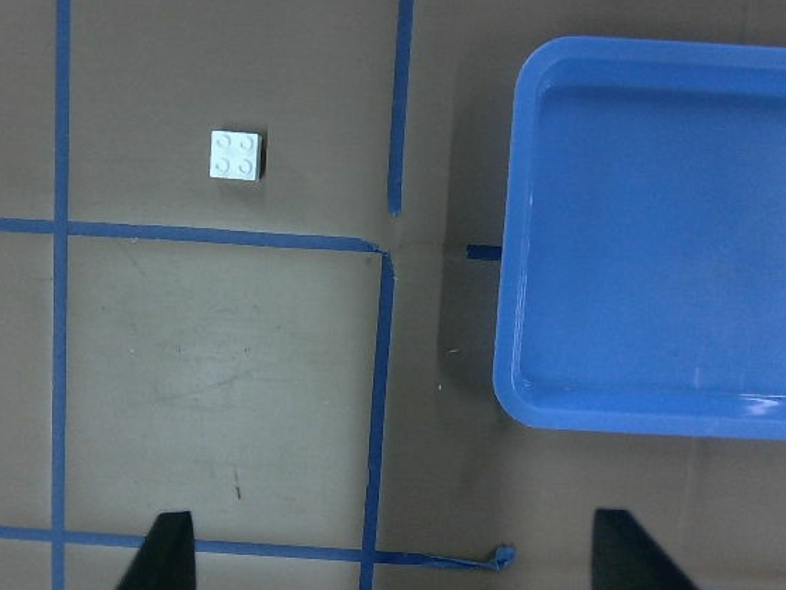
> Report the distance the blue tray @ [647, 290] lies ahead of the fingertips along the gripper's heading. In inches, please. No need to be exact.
11 in
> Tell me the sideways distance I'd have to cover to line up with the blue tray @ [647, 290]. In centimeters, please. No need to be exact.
Right: 18 cm
